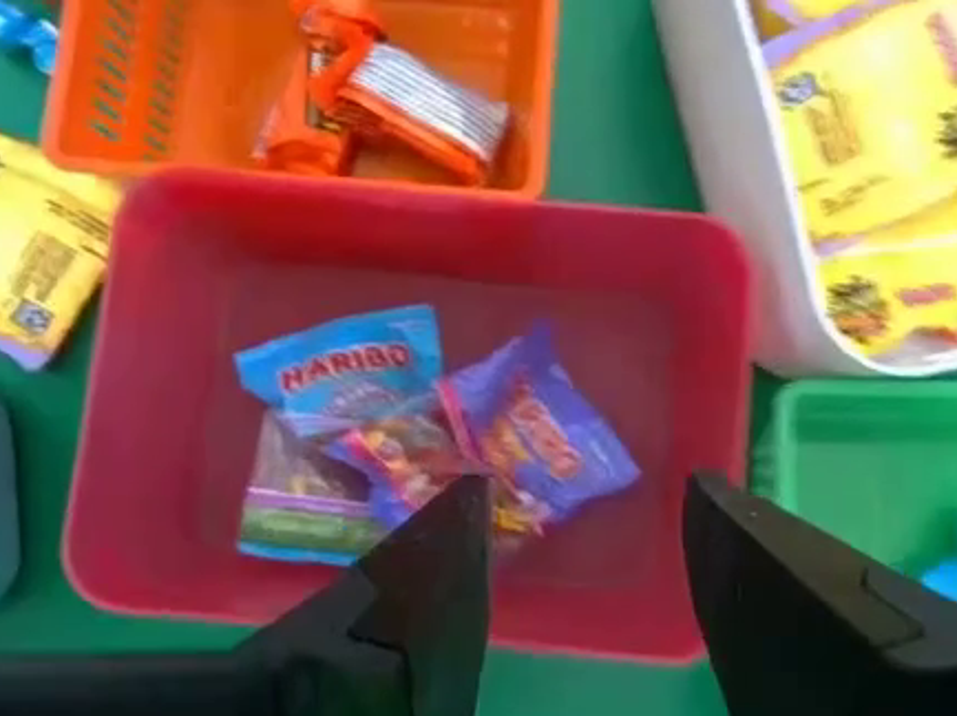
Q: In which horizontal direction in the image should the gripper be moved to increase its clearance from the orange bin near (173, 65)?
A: right
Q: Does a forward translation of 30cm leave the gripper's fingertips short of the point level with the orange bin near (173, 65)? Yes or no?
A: no
